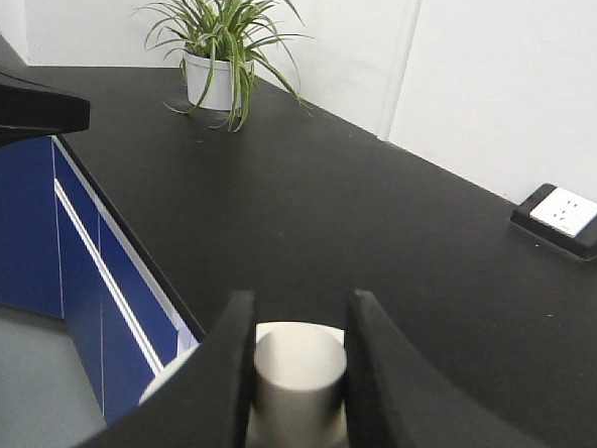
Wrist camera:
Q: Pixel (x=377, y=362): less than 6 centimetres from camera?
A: No
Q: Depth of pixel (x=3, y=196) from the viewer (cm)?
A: 130.6 centimetres
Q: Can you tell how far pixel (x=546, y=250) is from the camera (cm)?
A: 86.2 centimetres
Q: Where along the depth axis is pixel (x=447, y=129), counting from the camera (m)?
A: 1.139 metres
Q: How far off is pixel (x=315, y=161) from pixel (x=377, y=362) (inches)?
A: 38.9 inches
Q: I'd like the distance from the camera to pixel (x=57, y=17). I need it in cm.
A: 134.1 centimetres
